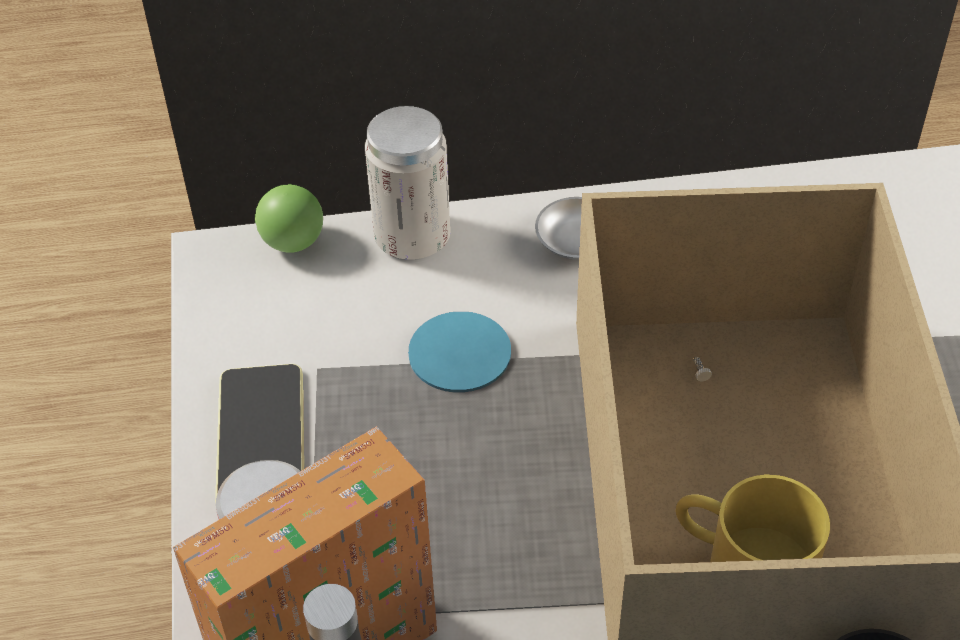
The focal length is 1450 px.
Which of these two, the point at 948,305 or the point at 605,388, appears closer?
the point at 605,388

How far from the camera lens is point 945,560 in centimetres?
99.7

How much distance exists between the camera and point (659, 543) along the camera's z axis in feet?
3.956

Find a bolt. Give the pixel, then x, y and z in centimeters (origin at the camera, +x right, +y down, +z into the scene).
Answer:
[701,371], at (20.1, 4.7, 131.1)

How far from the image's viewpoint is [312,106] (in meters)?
1.669

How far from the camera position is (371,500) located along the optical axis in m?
0.989

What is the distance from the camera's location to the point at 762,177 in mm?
1502

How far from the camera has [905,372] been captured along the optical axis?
1179 mm

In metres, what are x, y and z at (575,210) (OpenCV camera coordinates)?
(0.097, -0.111, 1.462)

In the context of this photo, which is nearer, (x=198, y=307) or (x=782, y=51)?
(x=198, y=307)

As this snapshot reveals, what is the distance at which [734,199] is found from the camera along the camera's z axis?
1.247 metres

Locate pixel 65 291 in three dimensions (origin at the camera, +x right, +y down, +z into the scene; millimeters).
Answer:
(-662, -46, 2310)

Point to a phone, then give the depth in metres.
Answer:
(259, 417), 1.295 metres

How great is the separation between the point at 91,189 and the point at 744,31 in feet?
4.121

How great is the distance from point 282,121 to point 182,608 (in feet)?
2.246

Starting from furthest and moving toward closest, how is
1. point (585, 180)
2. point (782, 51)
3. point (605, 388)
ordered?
1. point (585, 180)
2. point (782, 51)
3. point (605, 388)

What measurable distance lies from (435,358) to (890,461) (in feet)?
1.359

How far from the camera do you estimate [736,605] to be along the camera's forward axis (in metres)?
1.030

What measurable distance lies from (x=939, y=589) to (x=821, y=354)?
0.354 metres
